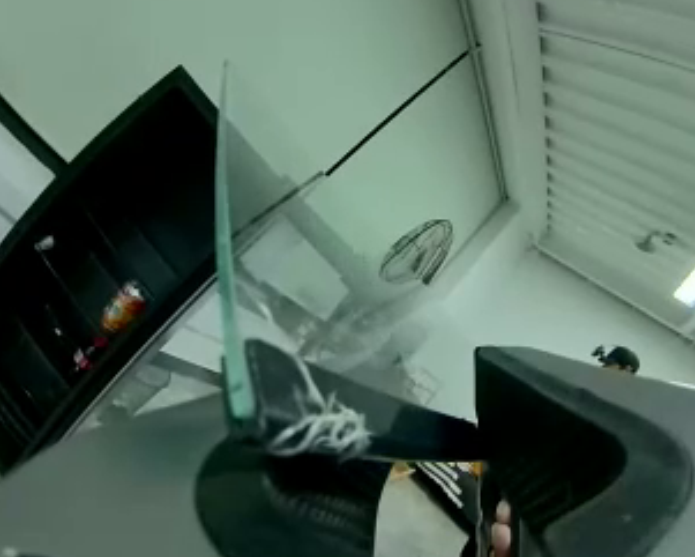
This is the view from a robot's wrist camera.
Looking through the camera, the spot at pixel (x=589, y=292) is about 3.30 metres away.
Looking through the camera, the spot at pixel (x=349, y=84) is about 1.52 metres away.
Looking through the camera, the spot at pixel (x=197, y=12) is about 1.01 metres away.
